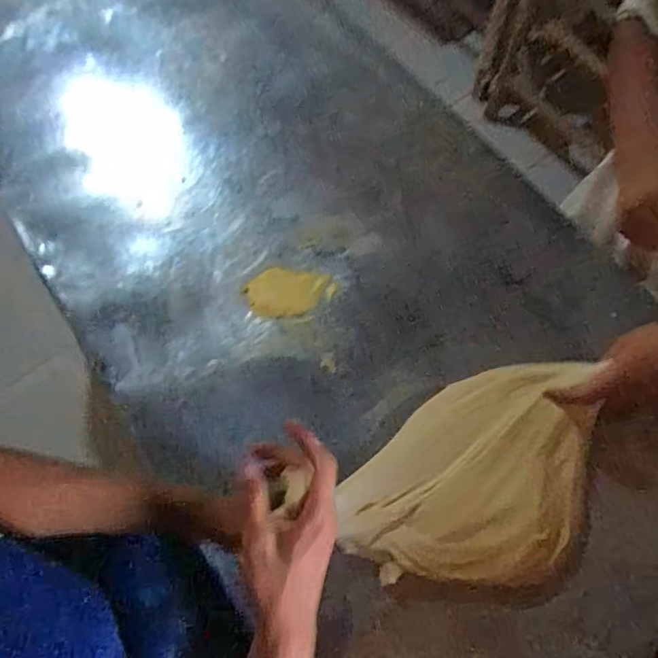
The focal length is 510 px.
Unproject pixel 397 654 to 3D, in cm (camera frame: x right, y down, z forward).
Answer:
(7.1, 33.3, 52.4)

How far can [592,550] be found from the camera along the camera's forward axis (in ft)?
1.80

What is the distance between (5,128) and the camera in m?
0.87

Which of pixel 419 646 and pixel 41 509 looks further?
pixel 419 646

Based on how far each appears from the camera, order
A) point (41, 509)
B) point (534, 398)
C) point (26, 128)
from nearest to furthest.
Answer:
point (41, 509)
point (534, 398)
point (26, 128)

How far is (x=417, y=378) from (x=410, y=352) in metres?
0.03

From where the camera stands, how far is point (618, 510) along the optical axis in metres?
0.56

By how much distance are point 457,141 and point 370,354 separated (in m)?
0.38

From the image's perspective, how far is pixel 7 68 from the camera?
930 mm

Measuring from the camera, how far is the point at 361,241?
0.69 meters

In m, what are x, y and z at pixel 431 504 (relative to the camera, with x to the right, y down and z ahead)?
(0.108, 0.185, 0.540)

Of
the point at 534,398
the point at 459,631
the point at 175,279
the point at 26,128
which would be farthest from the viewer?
the point at 26,128

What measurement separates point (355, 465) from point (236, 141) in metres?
0.52

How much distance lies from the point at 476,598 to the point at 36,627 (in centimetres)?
41.4

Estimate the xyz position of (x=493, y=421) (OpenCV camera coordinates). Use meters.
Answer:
(0.185, 0.104, 0.576)

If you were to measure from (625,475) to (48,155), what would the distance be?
0.95 m

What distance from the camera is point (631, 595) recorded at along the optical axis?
0.53 metres

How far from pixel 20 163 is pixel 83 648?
73.4cm

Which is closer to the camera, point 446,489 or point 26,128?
point 446,489

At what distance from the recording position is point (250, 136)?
0.79 meters

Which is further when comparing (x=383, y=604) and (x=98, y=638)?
(x=383, y=604)

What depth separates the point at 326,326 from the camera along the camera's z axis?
648 millimetres

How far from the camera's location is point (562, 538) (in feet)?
1.72
